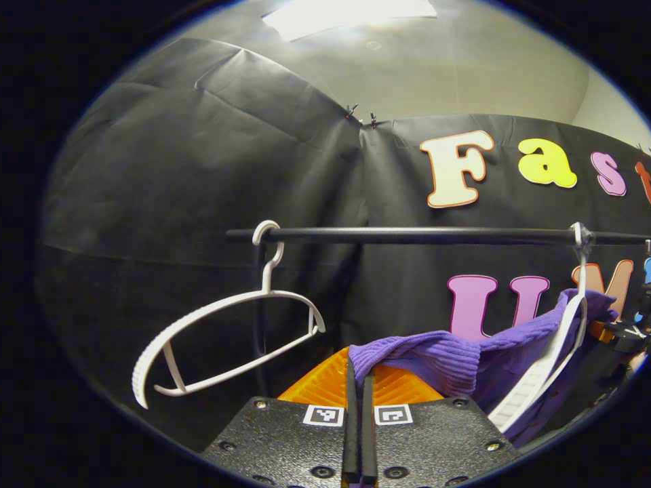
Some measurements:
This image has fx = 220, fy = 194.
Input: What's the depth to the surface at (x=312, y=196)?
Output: About 573 mm.
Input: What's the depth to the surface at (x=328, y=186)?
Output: About 637 mm.
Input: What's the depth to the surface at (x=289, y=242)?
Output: About 233 mm.
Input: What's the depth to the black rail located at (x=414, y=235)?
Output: About 176 mm.
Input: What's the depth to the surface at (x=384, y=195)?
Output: About 738 mm.
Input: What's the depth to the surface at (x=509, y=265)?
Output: About 436 mm.
